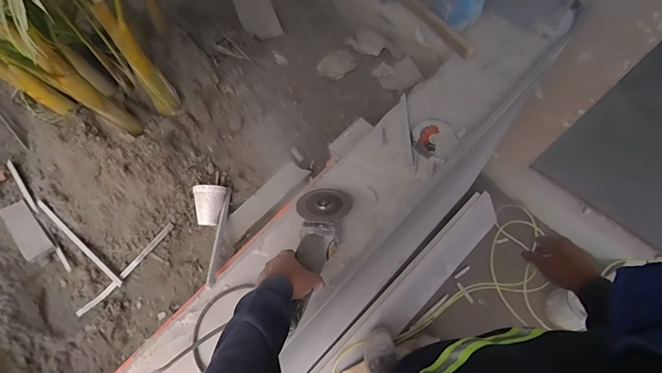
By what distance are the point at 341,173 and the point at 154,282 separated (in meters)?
0.507

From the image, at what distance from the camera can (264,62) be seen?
1.075m

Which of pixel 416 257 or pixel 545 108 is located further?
pixel 416 257

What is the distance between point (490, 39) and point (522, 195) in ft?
3.321

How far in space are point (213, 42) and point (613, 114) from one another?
1316mm

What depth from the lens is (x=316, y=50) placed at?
110.2cm

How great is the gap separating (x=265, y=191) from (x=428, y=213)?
0.767 m

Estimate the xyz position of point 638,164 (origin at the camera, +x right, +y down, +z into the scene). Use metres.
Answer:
(1.169, -0.083, 1.357)

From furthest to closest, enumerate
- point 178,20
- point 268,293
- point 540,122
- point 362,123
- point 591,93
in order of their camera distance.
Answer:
point 540,122
point 591,93
point 178,20
point 362,123
point 268,293

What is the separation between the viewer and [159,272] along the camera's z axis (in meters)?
0.849

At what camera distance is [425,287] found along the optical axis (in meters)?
1.552

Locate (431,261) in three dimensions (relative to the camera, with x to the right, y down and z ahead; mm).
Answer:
(439, 327, 1561)

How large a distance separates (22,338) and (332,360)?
0.935 m

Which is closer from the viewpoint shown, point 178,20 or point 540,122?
point 178,20

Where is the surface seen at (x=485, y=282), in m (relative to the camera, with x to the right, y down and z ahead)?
(0.696, 0.430, 1.607)

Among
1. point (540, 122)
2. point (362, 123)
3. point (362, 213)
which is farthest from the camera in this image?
point (540, 122)

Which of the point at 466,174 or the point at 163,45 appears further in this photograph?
the point at 466,174

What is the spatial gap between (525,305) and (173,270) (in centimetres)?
148.2

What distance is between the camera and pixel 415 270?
1531 millimetres

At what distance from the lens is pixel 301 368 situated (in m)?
1.299

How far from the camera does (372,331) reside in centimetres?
140.3

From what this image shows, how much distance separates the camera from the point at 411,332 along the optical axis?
151.5cm

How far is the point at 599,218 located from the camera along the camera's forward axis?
1.525 m
